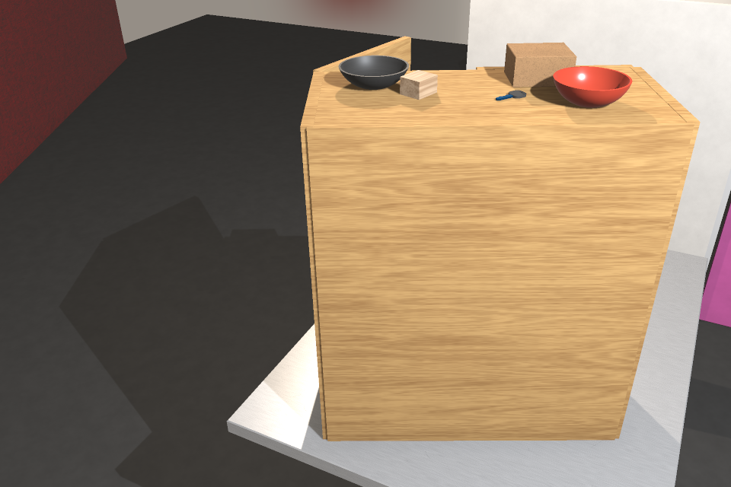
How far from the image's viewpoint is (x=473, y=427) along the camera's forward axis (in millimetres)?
1134

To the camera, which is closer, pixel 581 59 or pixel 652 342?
pixel 652 342

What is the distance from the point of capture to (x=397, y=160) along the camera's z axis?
878mm

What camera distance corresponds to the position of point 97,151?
166.64 inches

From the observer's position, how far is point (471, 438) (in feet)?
3.768

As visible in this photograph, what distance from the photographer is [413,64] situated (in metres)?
5.633

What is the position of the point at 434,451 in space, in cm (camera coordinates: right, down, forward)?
(11.5, 34.7, 113.3)

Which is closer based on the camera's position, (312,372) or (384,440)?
(384,440)

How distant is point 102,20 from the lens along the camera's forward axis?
539.1cm

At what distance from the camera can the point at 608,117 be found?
869 millimetres

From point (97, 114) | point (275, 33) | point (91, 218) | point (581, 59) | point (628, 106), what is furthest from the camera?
point (275, 33)

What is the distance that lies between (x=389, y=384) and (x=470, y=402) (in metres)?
0.137

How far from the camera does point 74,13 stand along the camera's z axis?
487.7 centimetres

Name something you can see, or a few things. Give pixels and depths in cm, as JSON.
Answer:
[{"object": "key", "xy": [513, 95], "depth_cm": 93.4}, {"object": "bowl", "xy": [591, 82], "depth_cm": 94.1}]

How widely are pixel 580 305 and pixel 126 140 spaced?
3.929 m

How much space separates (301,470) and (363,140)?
1.528 metres

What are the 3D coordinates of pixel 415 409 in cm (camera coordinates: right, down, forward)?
(8.2, 27.1, 111.3)

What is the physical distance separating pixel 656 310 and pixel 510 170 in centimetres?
74.4
